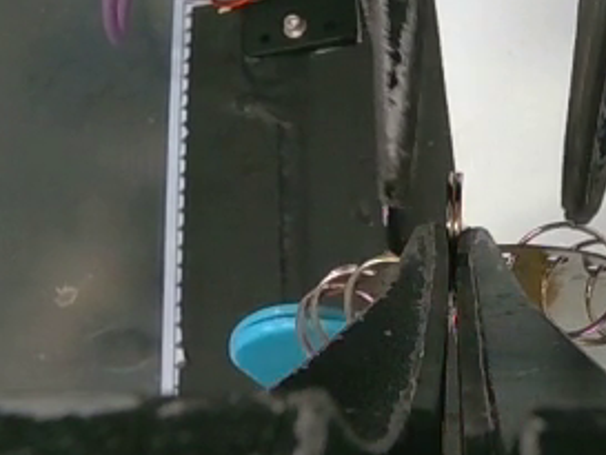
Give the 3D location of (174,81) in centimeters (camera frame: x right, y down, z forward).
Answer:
(-7.8, -9.1, 55.3)

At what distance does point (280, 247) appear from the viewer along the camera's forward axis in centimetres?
49.2

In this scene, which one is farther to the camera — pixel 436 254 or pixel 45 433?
pixel 436 254

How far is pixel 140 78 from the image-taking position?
0.562m

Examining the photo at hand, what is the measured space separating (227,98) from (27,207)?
13.6 cm

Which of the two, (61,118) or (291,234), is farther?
(61,118)

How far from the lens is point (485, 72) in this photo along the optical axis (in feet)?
1.584

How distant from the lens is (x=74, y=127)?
1.856 ft

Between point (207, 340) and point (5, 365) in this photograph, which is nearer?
point (207, 340)

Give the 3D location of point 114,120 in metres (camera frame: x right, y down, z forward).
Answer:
(-0.113, -0.067, 0.558)

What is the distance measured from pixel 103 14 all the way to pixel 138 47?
0.039m

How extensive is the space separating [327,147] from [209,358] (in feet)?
0.429

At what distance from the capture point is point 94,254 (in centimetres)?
53.1

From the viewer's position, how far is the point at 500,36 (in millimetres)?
486

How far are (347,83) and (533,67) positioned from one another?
109mm

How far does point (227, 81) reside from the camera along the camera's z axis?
0.539 meters

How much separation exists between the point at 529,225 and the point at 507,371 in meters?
0.377

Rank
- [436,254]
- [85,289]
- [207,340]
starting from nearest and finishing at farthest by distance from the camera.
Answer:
[436,254] < [207,340] < [85,289]

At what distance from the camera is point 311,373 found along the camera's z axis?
88 millimetres

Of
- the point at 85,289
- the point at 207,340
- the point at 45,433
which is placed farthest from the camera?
the point at 85,289

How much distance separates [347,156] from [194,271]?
0.106 meters

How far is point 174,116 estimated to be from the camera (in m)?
0.544

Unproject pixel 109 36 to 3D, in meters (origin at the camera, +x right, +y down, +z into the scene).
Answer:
(-0.122, -0.124, 0.580)
